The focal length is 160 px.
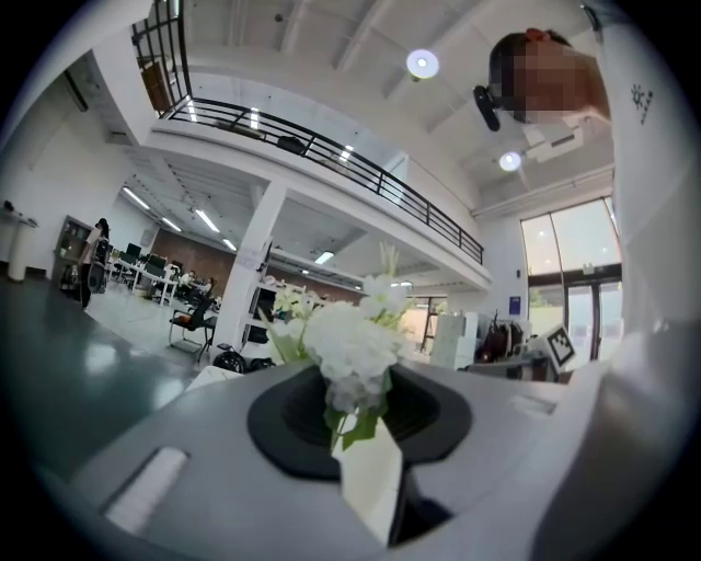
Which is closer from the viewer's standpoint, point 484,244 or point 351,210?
point 351,210

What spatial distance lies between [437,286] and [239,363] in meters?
5.733

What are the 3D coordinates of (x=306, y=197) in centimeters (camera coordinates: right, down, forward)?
(-60.8, -101.5, 201.5)

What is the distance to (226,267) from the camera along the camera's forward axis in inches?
210.01

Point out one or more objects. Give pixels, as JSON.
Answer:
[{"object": "blooms", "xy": [352, 340]}]

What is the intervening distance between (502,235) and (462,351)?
3532mm

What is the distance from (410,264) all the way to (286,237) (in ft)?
11.583

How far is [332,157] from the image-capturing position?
2594 mm

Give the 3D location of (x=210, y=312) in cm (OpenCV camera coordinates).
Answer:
(-505.6, 135.8, 477.0)

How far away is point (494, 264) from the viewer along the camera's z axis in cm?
387.4

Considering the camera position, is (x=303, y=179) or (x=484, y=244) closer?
(x=303, y=179)

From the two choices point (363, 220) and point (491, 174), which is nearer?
point (363, 220)

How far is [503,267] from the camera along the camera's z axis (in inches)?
143.12

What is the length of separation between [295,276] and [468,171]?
288.98 inches

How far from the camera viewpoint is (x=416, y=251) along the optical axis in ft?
9.214

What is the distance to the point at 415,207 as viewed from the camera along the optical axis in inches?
127.95

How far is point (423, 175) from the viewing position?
3646mm

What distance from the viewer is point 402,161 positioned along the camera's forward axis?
12.357ft
